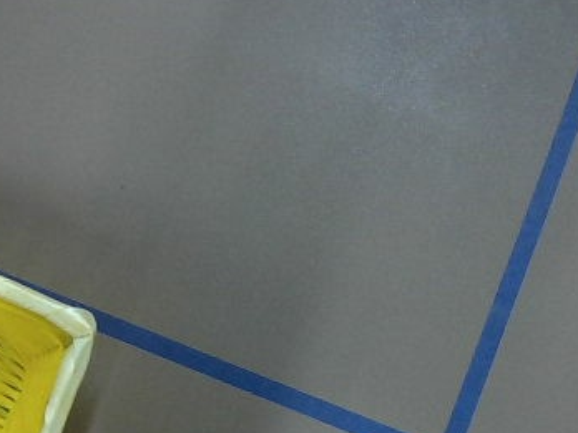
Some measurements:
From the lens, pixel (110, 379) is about 37.4 cm away.
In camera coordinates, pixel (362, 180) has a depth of 39.2 cm.
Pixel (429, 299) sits 38.1 cm from the camera.
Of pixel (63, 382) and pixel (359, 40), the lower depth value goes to pixel (63, 382).
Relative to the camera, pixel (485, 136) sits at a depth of 39.5 cm.
